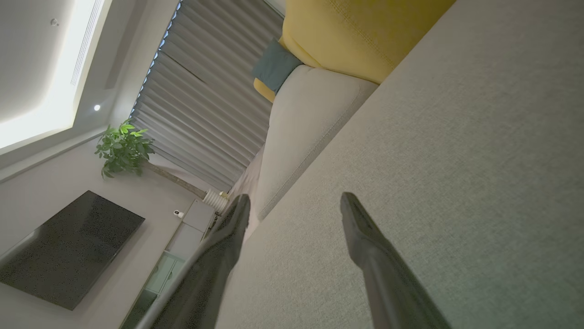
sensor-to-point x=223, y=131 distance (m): 3.86
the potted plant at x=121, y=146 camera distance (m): 2.99
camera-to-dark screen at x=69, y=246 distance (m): 2.06
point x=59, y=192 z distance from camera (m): 2.41
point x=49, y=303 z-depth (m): 1.75
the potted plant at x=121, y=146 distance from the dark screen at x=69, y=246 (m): 1.44
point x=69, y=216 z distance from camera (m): 2.24
